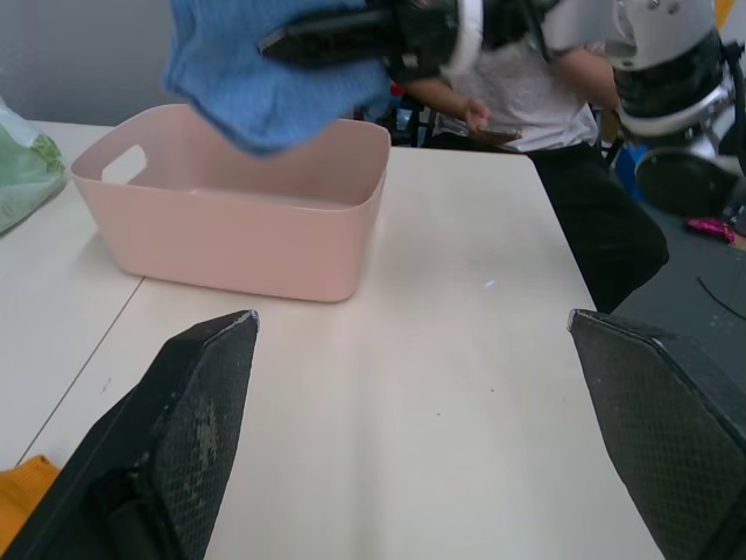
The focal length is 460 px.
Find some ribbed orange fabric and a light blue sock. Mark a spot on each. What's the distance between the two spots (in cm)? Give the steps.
Ribbed orange fabric: at (25, 484), depth: about 24.1 cm
Light blue sock: at (271, 105), depth: about 24.2 cm
Difference across the image: about 24.0 cm
Depth difference = 24.2 - 24.1 = 0.1 cm
Total distance = sqrt(difference across the image^2 + depth difference^2) = sqrt(24.0^2 + 0.1^2) = 24.0 cm
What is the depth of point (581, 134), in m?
1.006
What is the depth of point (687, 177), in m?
0.305
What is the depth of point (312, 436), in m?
0.285
